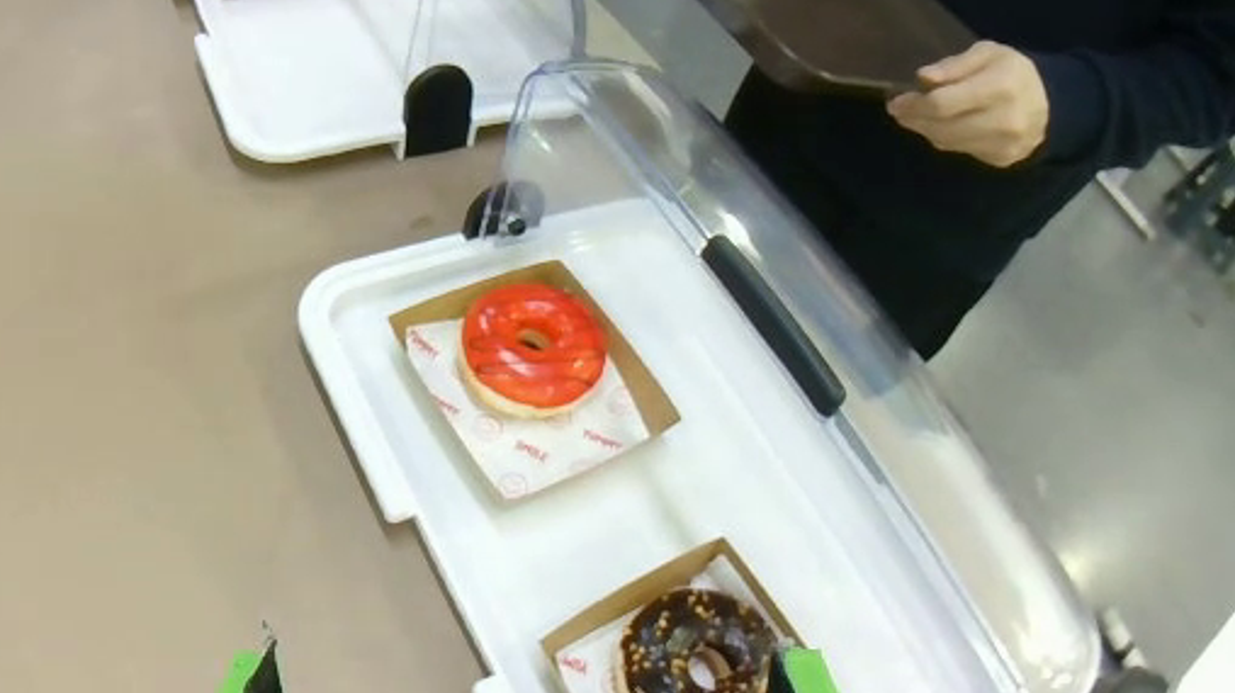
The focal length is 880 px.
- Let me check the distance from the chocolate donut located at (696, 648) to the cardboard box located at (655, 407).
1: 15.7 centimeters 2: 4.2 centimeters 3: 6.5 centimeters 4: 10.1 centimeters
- 1
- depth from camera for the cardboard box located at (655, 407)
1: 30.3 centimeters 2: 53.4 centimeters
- 2
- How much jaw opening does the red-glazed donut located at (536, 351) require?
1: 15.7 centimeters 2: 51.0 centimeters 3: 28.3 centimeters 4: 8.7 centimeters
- 4
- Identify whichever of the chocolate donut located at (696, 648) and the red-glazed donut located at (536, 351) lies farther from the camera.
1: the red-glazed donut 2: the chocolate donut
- 1
